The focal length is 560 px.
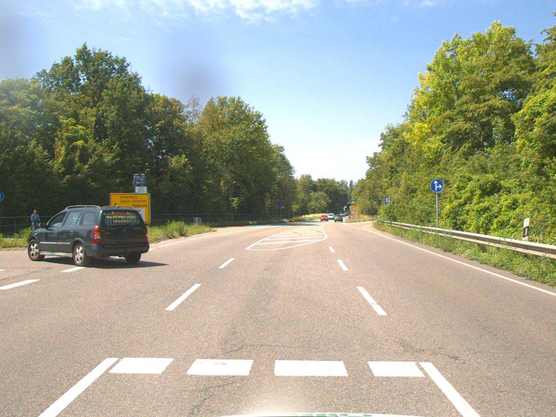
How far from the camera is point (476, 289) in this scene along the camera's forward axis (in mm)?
10623

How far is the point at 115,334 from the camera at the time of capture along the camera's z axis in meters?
6.70

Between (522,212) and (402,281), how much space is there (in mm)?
12634

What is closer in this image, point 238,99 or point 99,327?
point 99,327

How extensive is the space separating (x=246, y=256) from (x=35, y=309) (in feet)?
32.4

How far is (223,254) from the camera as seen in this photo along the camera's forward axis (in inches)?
721

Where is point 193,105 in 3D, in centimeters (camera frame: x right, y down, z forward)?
(-983, -1144, 6583)

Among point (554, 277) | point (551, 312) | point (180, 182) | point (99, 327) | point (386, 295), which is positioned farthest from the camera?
point (180, 182)

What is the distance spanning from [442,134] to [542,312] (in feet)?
100

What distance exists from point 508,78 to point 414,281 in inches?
864

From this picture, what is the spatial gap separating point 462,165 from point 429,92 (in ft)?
20.0

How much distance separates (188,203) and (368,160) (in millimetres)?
20668

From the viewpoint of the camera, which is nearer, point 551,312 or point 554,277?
point 551,312

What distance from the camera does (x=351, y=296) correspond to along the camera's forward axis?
9676 mm

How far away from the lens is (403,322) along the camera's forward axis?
746 centimetres

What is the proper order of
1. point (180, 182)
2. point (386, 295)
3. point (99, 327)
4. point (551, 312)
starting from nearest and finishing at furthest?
point (99, 327) < point (551, 312) < point (386, 295) < point (180, 182)

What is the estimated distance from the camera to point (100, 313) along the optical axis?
26.4 ft

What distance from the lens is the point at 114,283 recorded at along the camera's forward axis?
11.1 m

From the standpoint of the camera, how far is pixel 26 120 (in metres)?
45.9

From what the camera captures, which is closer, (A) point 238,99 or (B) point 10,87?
(B) point 10,87

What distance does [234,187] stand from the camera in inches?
3084

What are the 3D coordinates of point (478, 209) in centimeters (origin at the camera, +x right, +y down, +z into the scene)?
(855, 2, 2362)

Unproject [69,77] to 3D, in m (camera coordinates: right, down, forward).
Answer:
(-18.32, -10.96, 49.98)
